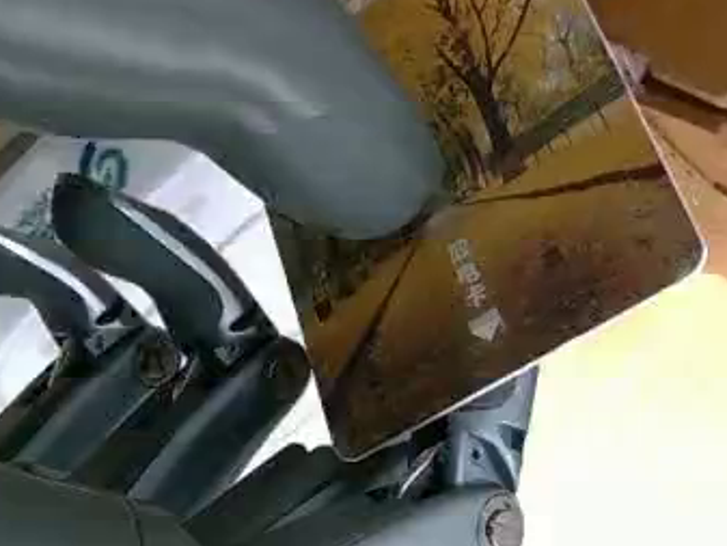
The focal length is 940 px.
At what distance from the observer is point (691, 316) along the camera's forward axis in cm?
31.8

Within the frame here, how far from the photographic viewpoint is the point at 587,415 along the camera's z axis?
1.041 feet

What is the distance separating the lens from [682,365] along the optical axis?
329 millimetres

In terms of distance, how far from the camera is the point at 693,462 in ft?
1.187

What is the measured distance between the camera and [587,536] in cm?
35.5

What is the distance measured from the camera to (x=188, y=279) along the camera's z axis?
0.153 meters

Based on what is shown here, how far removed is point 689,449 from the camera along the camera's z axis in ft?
1.166

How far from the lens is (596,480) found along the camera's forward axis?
339mm
